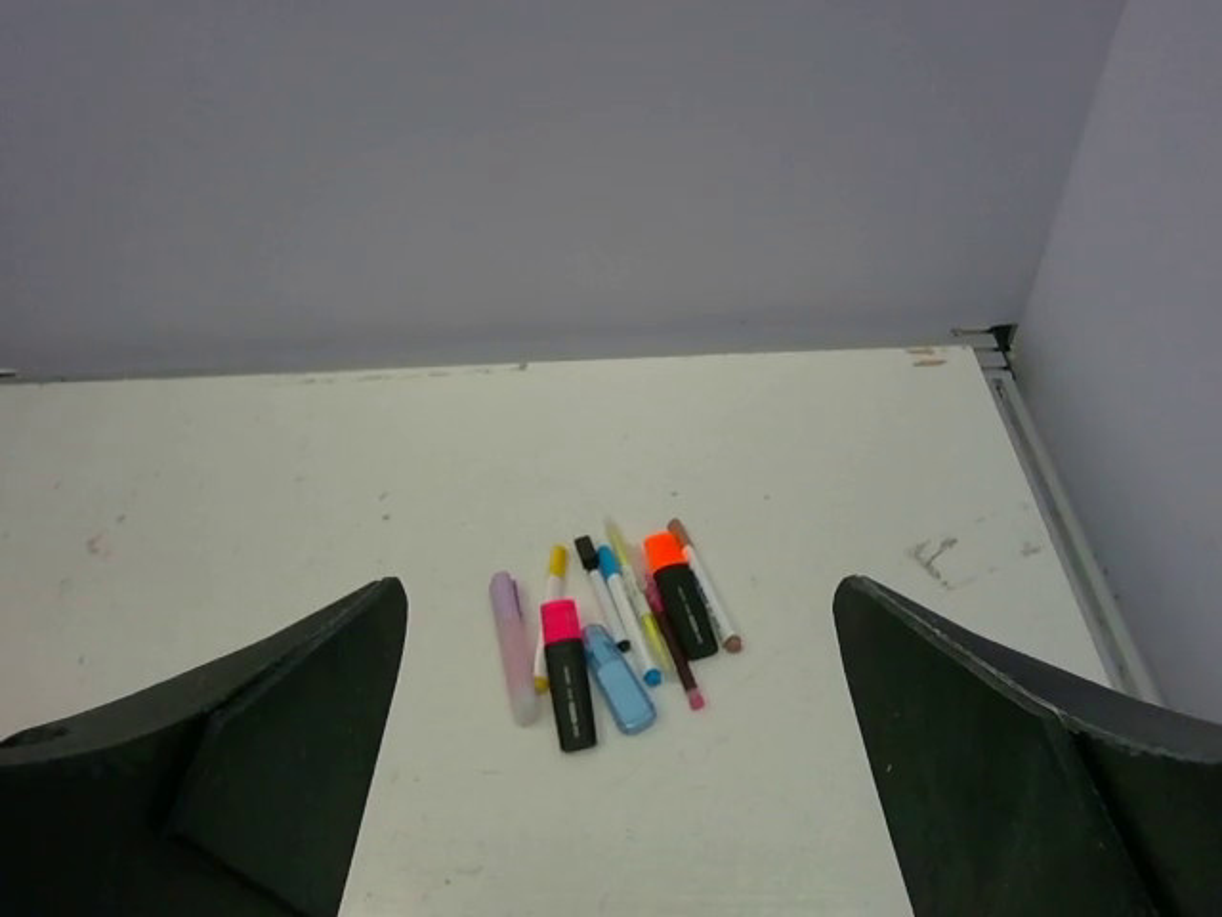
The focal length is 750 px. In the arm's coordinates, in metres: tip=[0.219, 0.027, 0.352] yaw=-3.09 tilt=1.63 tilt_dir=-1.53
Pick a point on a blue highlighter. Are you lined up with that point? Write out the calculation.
Blue highlighter: pixel (621, 688)
Spot straight below the gripper: below the picture
Gap right in the picture ≈ -0.040 m
Gap up in the picture ≈ 0.147 m
Picture right, in the arm's axes = (cos(yaw), sin(yaw)) = (cos(-3.09), sin(-3.09)) = (-0.999, -0.052)
Picture up, in the arm's axes = (-sin(yaw), cos(yaw)) = (0.052, -0.999)
Move = gap right · picture right + gap up · picture up = -0.040 · (-0.999, -0.052) + 0.147 · (0.052, -0.999) = (0.048, -0.145) m
Goal = tip + move = (0.219, 0.027) + (0.048, -0.145) = (0.267, -0.118) m
Distance to move = √(0.048² + (-0.145)²) = 0.153 m
Lined up (within 0.02 m)? 0.153 ≥ 0.02, so no
